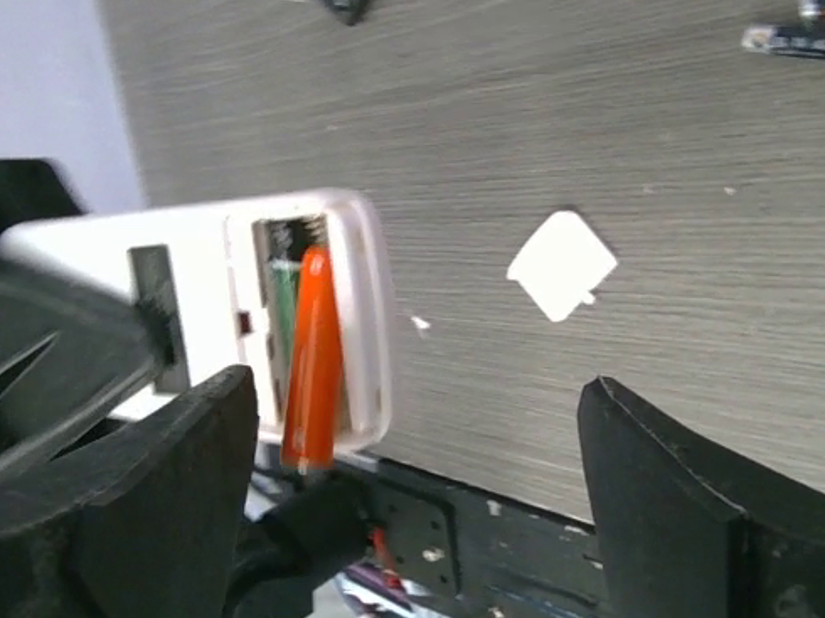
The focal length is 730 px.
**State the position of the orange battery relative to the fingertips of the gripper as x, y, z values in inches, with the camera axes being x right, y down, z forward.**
(-0.8, -0.2, -0.2)

